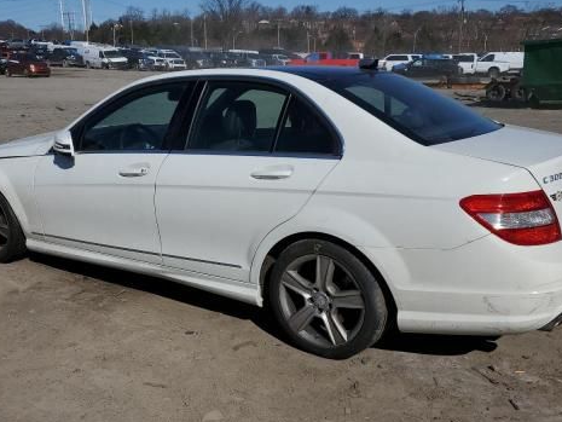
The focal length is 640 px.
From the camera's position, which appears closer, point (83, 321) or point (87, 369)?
point (87, 369)

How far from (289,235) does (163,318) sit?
122 centimetres

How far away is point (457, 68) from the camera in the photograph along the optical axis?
122ft

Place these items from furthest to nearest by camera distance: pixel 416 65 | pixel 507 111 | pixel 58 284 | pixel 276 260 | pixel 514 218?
pixel 416 65
pixel 507 111
pixel 58 284
pixel 276 260
pixel 514 218

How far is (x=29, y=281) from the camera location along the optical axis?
492 cm

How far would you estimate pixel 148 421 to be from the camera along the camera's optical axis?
10.1 feet

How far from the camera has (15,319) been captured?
4.21 meters

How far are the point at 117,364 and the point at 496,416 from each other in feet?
6.67

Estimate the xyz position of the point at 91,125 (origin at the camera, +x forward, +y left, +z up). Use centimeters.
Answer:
(455, 136, 62)

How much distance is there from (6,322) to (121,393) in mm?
1334

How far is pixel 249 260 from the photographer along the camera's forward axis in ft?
12.3

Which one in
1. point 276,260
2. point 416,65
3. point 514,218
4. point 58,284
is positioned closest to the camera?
point 514,218

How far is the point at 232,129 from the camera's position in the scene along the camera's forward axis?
13.1 feet

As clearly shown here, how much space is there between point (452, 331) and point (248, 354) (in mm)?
1169

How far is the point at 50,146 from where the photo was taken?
4.77 metres

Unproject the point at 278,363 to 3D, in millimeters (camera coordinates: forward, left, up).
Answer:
(3641, 14, -868)

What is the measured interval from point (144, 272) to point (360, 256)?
1.62 meters

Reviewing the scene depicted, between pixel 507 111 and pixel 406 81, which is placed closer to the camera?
pixel 406 81

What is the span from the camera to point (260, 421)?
308 cm

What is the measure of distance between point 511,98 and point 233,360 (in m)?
21.7

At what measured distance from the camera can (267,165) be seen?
3.64 m

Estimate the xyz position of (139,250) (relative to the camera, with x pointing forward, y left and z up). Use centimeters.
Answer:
(425, 95, -27)
